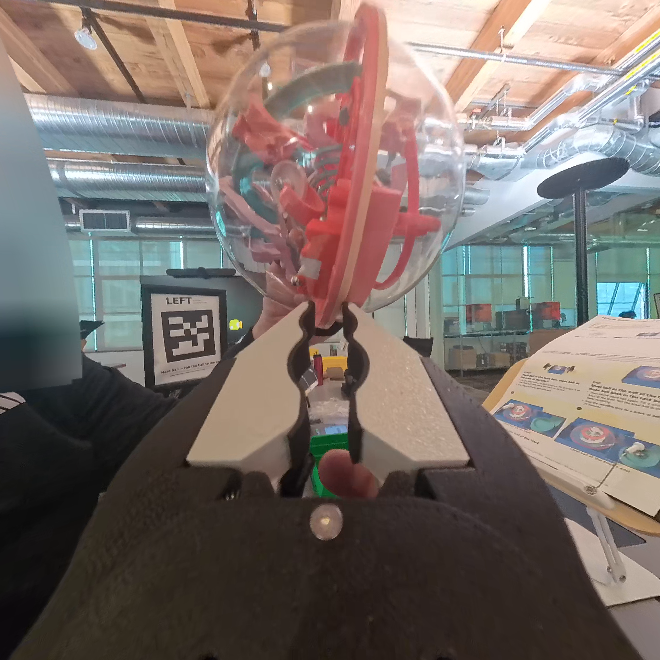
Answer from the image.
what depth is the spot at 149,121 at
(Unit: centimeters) Looks like 242.9 cm.
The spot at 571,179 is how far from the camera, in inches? Close to 63.9 in.
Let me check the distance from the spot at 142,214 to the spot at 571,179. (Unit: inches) About 211.0 in, straight-line.
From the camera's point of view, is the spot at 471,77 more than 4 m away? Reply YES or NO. NO
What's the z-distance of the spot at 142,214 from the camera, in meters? It's 4.461 m away.
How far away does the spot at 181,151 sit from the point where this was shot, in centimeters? Depth: 269.0 cm.
